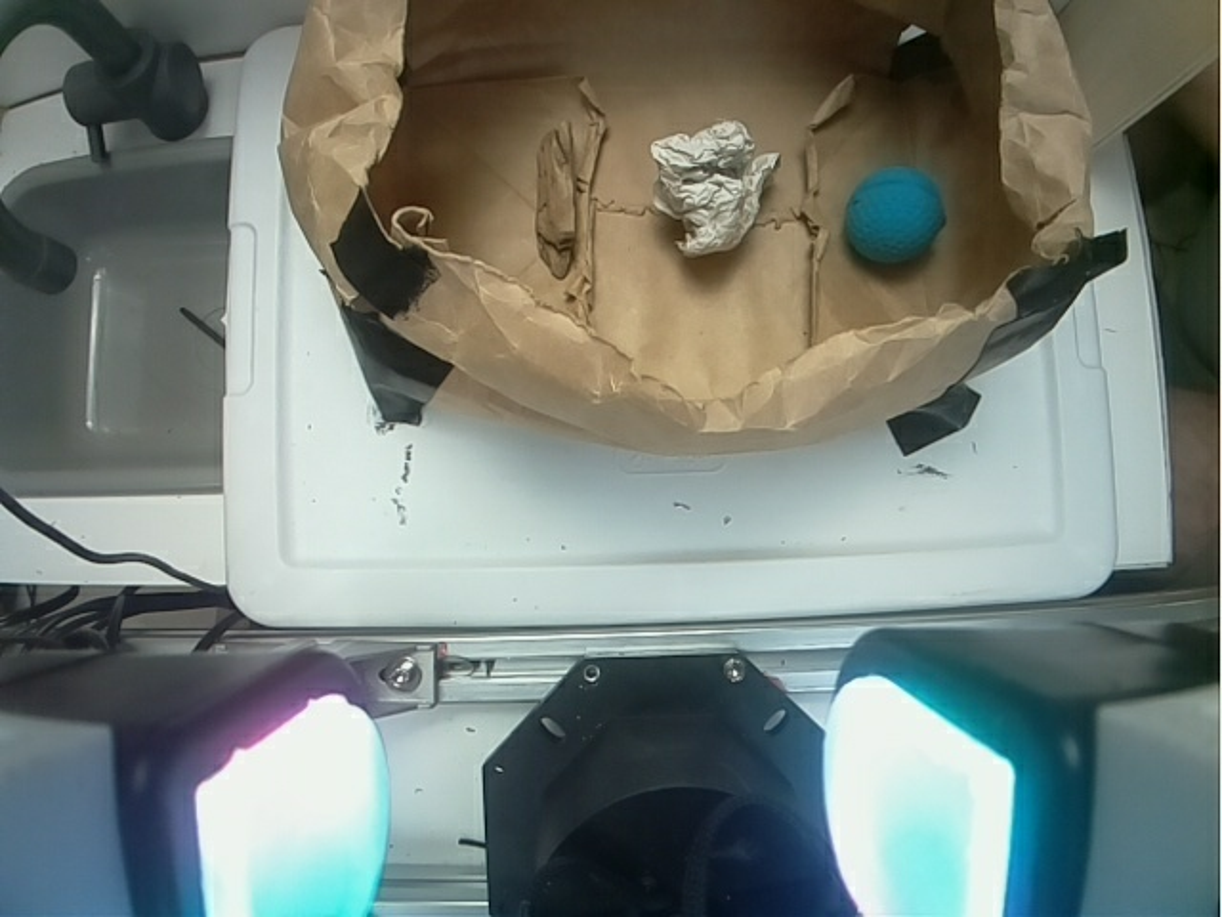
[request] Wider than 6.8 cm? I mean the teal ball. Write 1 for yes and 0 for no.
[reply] 0
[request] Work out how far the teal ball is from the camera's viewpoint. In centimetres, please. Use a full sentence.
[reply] The camera is separated from the teal ball by 25.2 cm.
